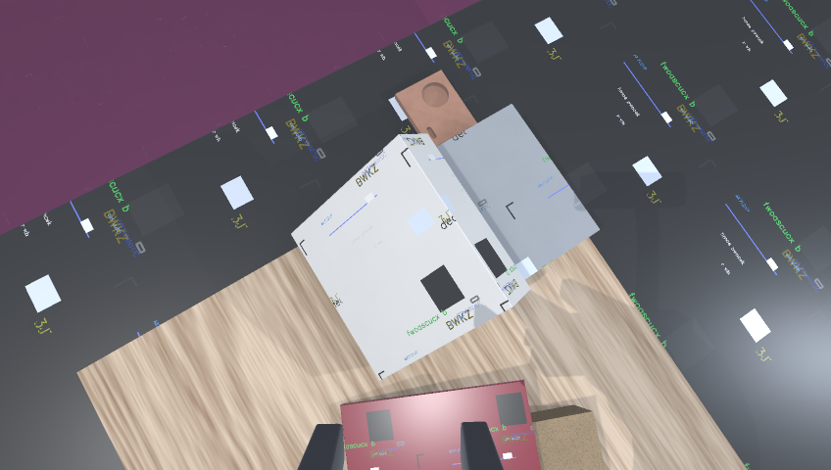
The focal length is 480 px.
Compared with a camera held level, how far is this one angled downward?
approx. 77 deg
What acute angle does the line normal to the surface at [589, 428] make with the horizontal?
approx. 90 deg
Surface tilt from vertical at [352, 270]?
approx. 49 deg
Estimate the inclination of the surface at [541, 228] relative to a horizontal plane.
approx. 0 deg
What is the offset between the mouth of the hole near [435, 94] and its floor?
approx. 0.6 cm
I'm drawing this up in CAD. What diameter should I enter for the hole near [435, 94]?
approx. 2.5 cm
